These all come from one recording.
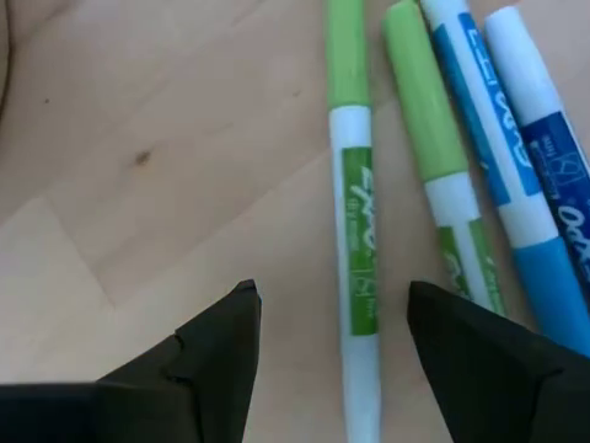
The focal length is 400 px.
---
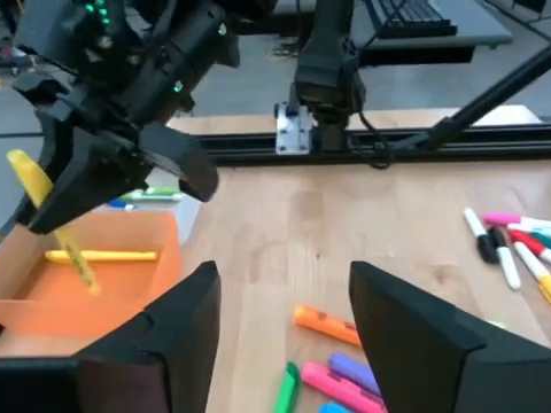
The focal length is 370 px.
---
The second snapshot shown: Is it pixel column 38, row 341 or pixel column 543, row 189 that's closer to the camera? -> Pixel column 38, row 341.
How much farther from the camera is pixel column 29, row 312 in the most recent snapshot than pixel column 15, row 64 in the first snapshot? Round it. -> 8 in.
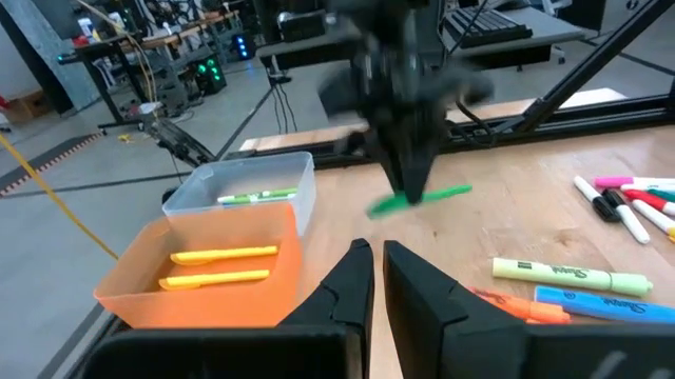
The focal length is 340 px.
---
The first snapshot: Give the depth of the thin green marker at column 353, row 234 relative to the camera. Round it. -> 4 in.
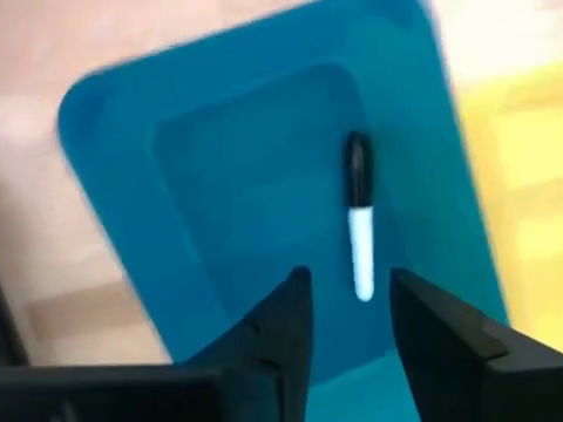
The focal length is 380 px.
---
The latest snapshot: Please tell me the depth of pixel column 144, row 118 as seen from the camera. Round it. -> 7 in.
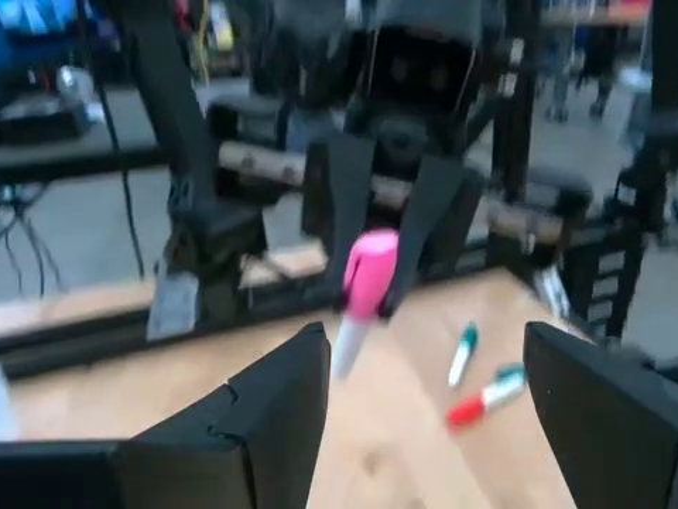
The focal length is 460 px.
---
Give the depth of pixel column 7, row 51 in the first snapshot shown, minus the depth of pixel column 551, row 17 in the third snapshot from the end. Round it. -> -31 in.
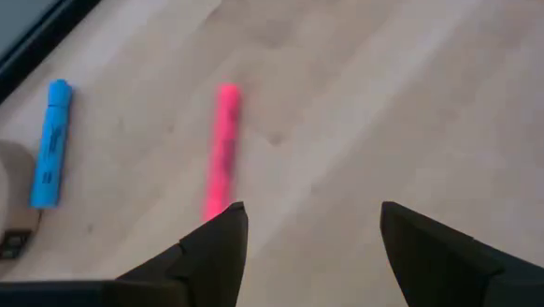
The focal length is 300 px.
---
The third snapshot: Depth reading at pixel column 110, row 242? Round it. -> 82 in.
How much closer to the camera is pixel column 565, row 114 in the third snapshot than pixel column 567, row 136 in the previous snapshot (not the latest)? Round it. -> 129 in.
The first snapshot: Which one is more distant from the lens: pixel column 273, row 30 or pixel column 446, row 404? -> Pixel column 273, row 30.
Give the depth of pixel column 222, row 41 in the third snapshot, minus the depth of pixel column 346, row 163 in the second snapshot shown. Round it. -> 178 in.
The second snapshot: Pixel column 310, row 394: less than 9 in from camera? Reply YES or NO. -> NO.
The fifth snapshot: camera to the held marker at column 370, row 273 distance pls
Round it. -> 6 in.
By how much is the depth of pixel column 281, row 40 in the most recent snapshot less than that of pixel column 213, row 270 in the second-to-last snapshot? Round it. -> 9 in.
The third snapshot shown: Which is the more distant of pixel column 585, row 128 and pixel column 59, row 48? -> Pixel column 59, row 48.
